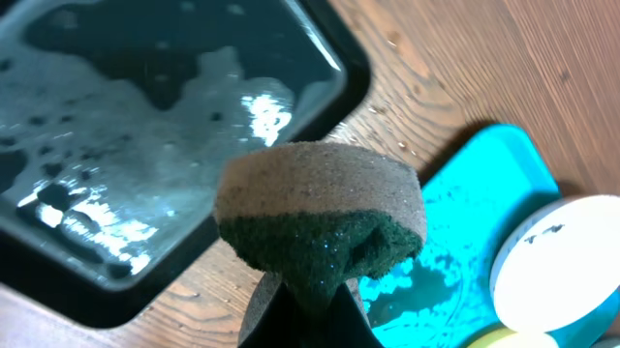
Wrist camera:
Q: Considering the gripper fingers open to 2 centimeters, is the sponge narrow enough to fit between them?
A: nope
Q: Say whether the sponge appears up or down from the wet black tray at (153, 87) in the image.
A: down
Q: quick one: does the wet black tray at (153, 87) move right or left to get to the sponge?
A: right
Q: To get to the wet black tray at (153, 87), must the white plate at (554, 272) move right or left in the picture?
A: left
